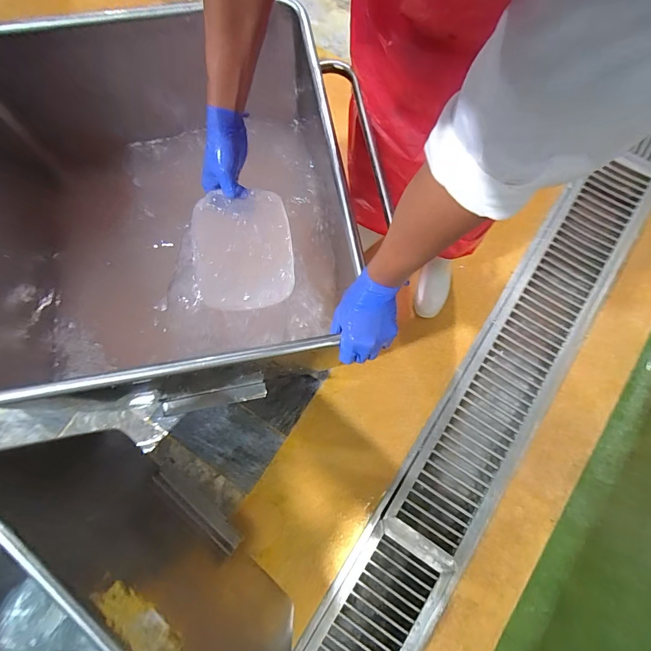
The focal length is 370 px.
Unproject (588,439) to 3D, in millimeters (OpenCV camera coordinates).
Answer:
(829, 359, 1164)

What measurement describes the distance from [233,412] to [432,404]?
2.105 ft

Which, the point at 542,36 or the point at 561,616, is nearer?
the point at 542,36

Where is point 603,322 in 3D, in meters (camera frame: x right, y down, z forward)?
(0.961, -0.010, 1.278)

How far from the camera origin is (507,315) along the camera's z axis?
1250 millimetres

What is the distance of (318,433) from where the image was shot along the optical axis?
1.171 m

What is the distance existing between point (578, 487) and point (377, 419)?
0.652 meters

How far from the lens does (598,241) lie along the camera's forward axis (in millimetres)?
1340

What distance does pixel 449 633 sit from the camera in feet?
3.540

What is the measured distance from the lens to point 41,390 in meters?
0.496

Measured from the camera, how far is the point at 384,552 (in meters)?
1.195

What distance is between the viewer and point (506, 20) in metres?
0.220

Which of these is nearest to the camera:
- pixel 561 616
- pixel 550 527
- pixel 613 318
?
pixel 561 616

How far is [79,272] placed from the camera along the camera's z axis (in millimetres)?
938

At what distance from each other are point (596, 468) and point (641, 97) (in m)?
1.289

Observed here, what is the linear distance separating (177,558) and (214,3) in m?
1.083

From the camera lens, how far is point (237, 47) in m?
0.467

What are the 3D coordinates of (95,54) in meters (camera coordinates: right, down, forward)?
(-0.529, -0.624, 0.849)

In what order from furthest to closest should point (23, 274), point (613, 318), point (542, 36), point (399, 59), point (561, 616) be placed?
point (613, 318), point (561, 616), point (23, 274), point (399, 59), point (542, 36)

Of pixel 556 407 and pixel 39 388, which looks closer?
pixel 39 388

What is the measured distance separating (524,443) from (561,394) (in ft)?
0.716

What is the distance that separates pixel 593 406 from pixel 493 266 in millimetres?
554

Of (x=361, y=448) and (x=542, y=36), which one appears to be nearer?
(x=542, y=36)
